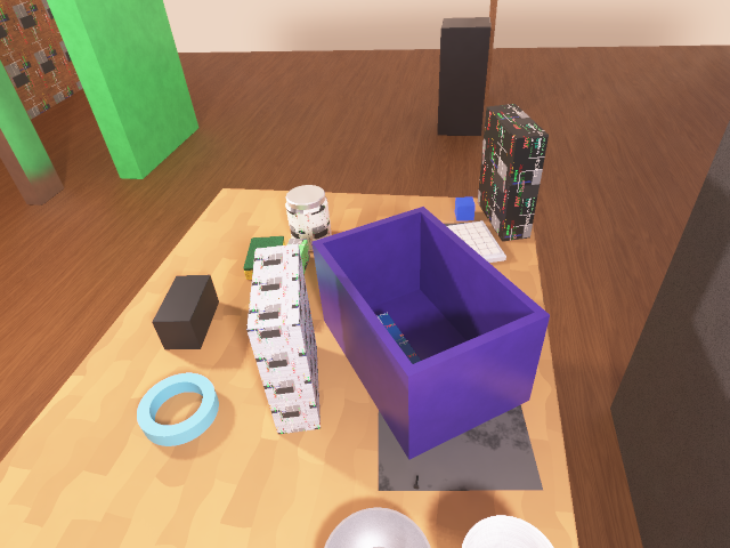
How far is the box near [186, 312] from where the picture was taken?
(A) 40 cm
(B) 20 cm
(C) 81 cm
=> (C) 81 cm
Tell me the distance from the viewpoint to the jar near [308, 214].
(A) 50 cm
(B) 26 cm
(C) 187 cm
(D) 97 cm
=> (D) 97 cm
how far away is the surface at [581, 501] from the box near [186, 312]
(A) 235 cm
(B) 476 cm
(C) 116 cm
(D) 57 cm
=> (C) 116 cm
Determine the distance from the jar near [308, 214] to the surface at [170, 303].
(A) 18 cm
(B) 31 cm
(C) 53 cm
=> (B) 31 cm
In this picture, how far from the camera is the surface at [597, 323]?
(A) 183 cm
(B) 688 cm
(C) 355 cm
(D) 1335 cm
=> (A) 183 cm
Guess how far the surface at [322, 212] is from the lens.
(A) 98 cm
(B) 138 cm
(C) 70 cm
=> (A) 98 cm
